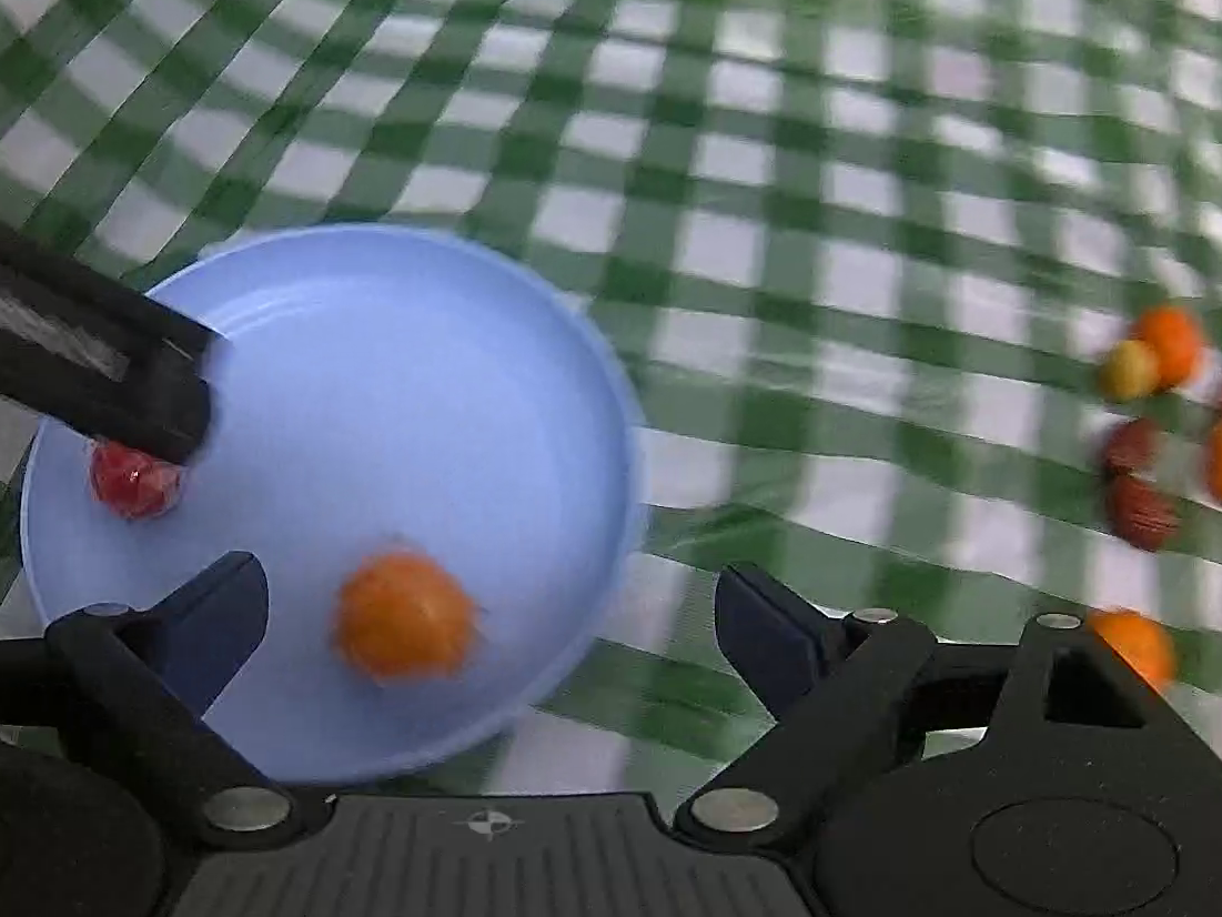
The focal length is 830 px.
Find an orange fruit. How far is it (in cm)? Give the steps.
Position in the image: (406, 614)
Opposite edges: (353, 572), (455, 674)
Apparent size = √((455 − 353)² + (674 − 572)²) = 144 px
Physical size ≈ 4.0 cm
Distance from the camera = focal length × physical size / apparent size = 830 × 4.0 / 144 = 23.1 cm
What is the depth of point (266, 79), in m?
0.393
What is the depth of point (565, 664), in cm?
20.8
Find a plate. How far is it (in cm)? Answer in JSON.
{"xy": [412, 353], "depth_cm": 29.4}
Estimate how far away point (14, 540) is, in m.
0.249
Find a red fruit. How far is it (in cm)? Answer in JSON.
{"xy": [134, 481], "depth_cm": 24.5}
